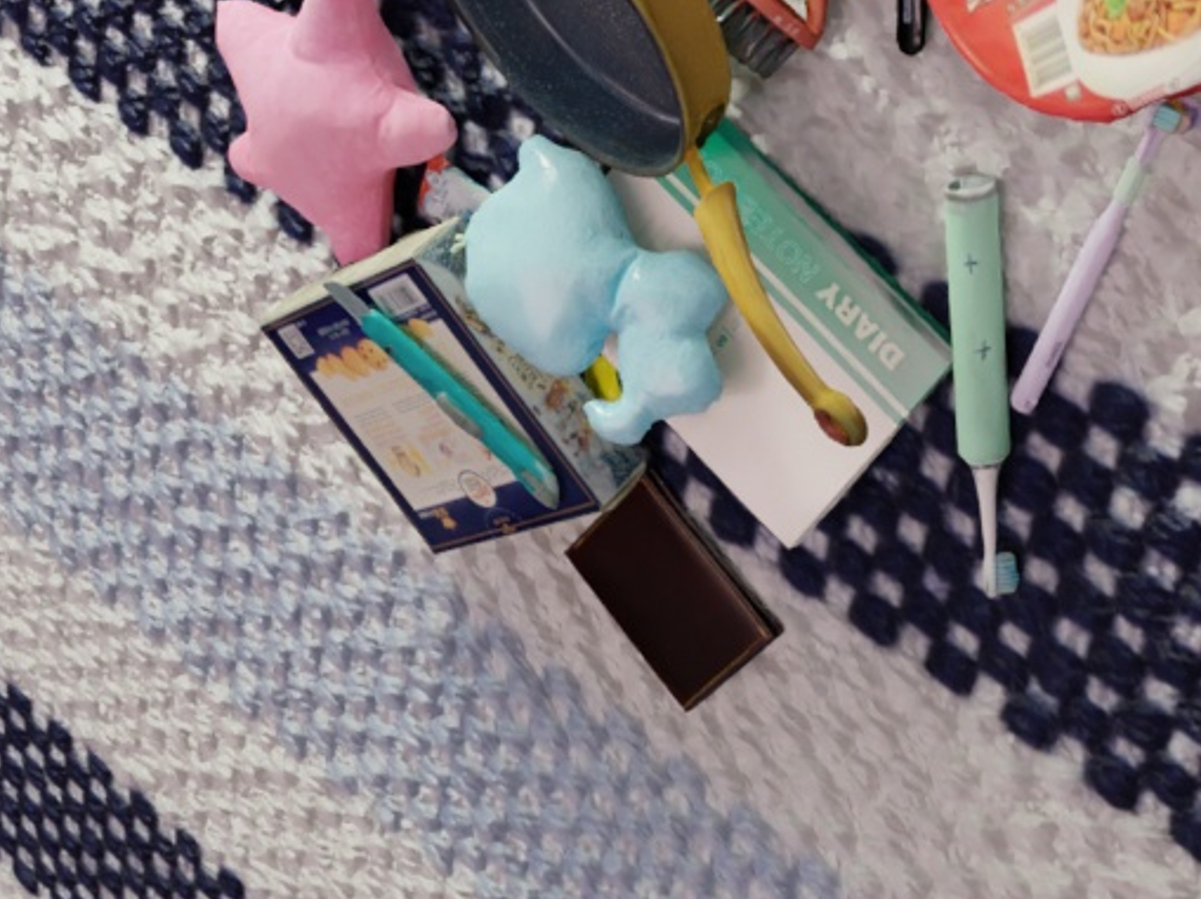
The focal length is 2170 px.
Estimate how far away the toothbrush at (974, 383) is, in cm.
106.9
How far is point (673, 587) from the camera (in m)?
1.246
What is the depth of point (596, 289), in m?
1.109
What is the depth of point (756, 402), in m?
1.127
